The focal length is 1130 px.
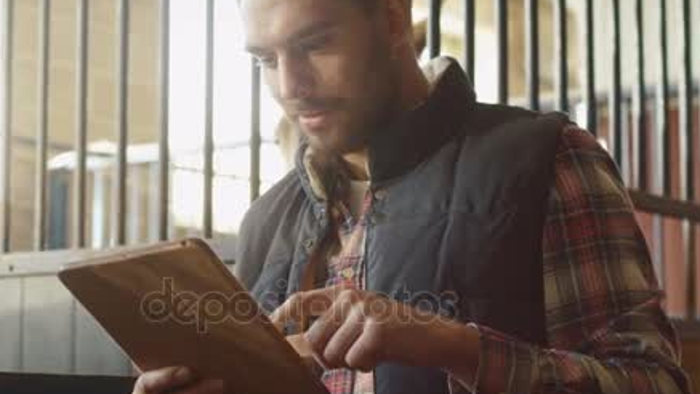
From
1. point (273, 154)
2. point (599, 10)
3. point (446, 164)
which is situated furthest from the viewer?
point (599, 10)

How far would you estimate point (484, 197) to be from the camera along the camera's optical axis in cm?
107

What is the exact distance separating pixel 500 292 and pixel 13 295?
3.92ft

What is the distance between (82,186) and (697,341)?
44.0 inches

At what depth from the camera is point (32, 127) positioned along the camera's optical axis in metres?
4.33

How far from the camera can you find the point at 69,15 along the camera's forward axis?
462 cm

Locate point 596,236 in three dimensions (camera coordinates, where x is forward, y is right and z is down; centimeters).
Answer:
(104, 22, 4)

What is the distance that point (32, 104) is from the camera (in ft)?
14.4

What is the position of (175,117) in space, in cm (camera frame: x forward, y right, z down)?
(520, -80, -37)

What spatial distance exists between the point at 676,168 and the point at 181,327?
4.27 meters

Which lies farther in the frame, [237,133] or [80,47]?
[237,133]

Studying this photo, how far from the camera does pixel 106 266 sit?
2.81ft

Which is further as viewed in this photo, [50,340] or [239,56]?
[239,56]

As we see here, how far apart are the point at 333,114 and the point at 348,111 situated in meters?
0.01

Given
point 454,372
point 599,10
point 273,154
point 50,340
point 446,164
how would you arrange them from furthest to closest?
point 599,10, point 273,154, point 50,340, point 446,164, point 454,372

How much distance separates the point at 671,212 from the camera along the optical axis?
2.18m

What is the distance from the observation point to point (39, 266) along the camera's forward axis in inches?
75.6

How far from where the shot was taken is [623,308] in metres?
1.02

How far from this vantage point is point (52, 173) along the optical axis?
4020mm

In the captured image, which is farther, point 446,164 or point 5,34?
point 5,34

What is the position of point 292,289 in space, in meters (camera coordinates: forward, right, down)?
(1.17, -0.06, 0.10)

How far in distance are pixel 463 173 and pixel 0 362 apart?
46.9 inches

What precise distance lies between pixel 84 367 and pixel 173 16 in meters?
3.37
